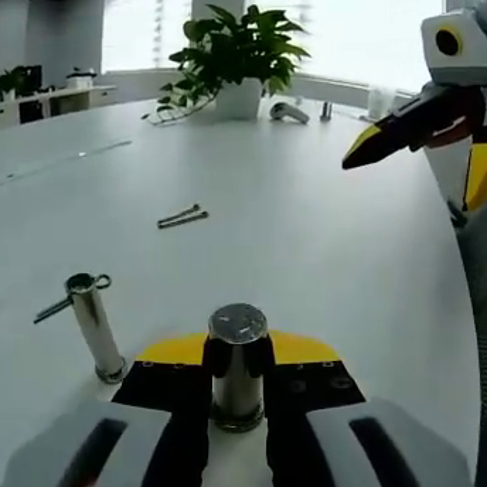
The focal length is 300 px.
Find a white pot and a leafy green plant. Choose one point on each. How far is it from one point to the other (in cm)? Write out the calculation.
White pot: pixel (235, 101), depth ≈ 82.3 cm
Leafy green plant: pixel (230, 48), depth ≈ 76.7 cm
Offset in the image plane ≈ 14.5 cm
Depth offset = 82.3 - 76.7 = 5.6 cm
Distance = √(offset in the image plane² + depth offset²) = √(14.5² + 5.6²) = 15.5 cm
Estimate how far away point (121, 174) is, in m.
0.398
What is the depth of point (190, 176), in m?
0.404
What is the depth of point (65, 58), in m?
4.062
